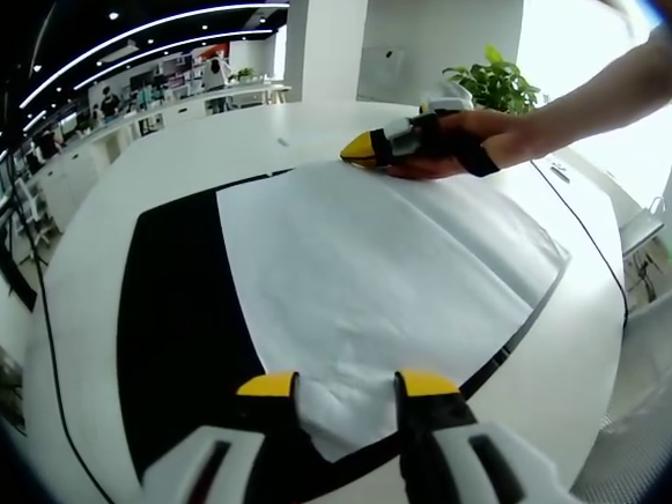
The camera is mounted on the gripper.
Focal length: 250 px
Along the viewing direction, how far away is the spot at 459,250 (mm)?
196 mm

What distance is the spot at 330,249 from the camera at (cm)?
19 cm

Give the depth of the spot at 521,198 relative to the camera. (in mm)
332 mm

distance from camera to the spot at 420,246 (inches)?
8 in

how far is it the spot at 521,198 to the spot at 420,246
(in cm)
30 cm

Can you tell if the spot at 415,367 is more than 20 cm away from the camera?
no

